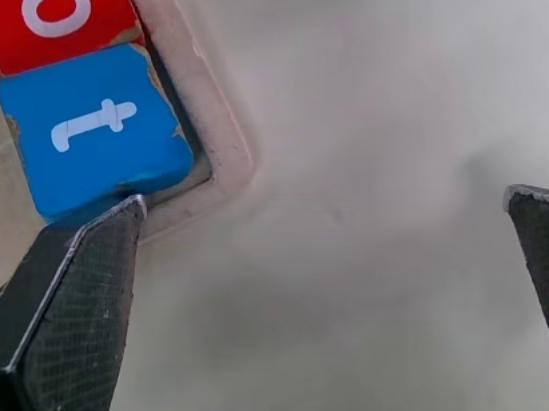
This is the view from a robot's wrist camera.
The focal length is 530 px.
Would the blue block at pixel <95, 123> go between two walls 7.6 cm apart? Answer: yes
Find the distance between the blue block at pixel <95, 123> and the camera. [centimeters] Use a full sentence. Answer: The camera is separated from the blue block at pixel <95, 123> by 10.5 cm.
